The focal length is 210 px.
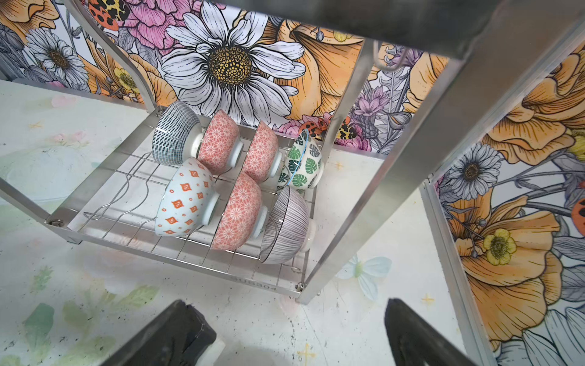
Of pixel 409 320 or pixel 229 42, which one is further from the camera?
pixel 229 42

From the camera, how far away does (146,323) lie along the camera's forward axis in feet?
0.943

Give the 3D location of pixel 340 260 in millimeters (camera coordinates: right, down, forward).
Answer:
(50, 57, 188)

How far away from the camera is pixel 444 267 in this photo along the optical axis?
398 millimetres

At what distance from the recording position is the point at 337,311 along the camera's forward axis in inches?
12.84

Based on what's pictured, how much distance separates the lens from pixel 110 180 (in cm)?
40.7

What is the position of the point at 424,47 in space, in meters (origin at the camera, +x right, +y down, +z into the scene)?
(0.044, -0.044, 0.065)

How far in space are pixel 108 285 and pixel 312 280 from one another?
0.307 m

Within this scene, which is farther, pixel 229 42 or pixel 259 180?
pixel 229 42

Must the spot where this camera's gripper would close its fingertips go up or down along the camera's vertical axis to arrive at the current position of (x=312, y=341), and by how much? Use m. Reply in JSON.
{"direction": "down", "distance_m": 0.151}

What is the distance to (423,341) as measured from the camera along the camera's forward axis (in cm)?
6.7

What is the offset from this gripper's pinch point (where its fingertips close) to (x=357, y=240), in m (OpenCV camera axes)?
(0.056, -0.016, 0.066)

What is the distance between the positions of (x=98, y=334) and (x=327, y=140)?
450 millimetres

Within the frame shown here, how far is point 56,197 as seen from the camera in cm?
37.4

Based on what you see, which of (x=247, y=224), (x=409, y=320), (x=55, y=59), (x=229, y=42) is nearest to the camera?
(x=409, y=320)

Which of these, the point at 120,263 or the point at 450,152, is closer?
the point at 450,152

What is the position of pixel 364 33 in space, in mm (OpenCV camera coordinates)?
(25, -48, 66)

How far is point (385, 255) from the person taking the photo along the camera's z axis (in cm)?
39.2

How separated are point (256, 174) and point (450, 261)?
0.427 meters

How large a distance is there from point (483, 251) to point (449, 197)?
15.1 cm

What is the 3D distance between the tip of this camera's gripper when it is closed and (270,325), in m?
0.249

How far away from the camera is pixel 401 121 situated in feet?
1.670

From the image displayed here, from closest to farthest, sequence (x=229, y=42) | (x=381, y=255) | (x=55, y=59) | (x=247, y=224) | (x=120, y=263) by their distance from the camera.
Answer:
(x=247, y=224)
(x=120, y=263)
(x=381, y=255)
(x=229, y=42)
(x=55, y=59)

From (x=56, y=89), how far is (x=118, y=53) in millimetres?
431

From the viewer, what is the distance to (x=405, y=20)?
6.2 cm

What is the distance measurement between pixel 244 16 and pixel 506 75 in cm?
45.5

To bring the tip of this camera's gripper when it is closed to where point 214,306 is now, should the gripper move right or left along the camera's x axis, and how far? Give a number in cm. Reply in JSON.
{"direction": "left", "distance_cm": 10.8}
